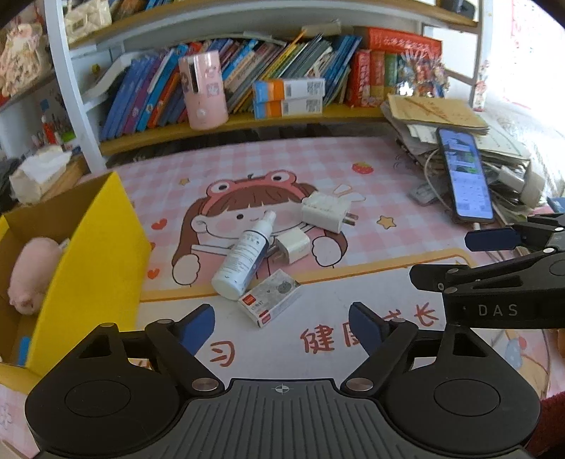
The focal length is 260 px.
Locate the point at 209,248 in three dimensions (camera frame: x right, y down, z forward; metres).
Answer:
(-0.088, 0.005, 0.306)

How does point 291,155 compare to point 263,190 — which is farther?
point 291,155

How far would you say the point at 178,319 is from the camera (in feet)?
0.786

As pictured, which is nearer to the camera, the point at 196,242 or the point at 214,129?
the point at 196,242

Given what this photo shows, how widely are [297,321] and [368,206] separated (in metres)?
0.196

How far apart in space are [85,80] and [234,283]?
0.637 m

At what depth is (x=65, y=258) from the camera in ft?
0.465

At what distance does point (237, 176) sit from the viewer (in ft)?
1.378

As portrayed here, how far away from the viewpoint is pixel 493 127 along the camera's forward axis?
14.97 inches

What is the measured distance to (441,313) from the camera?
0.226 meters

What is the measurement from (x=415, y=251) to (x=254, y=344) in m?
0.209

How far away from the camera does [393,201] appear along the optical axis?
0.354m

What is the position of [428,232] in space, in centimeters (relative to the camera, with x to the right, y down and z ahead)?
(18.8, -1.4, 30.6)

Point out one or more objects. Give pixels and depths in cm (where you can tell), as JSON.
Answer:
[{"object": "white spray bottle", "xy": [244, 254], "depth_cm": 25.4}, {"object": "pink plush toy", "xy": [32, 272]}, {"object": "yellow cardboard box", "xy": [95, 254], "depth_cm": 18.4}, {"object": "small white charger", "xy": [293, 245], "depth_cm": 27.0}, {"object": "large white plug adapter", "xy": [327, 210], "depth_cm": 30.4}, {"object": "small grey-and-red carton", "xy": [270, 297], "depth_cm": 23.7}]

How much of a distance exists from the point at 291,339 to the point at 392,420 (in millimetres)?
184

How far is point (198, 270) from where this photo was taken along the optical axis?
28.3 cm

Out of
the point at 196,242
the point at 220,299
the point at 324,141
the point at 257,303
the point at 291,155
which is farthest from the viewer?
the point at 324,141

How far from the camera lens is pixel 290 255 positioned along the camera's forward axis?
0.883 feet
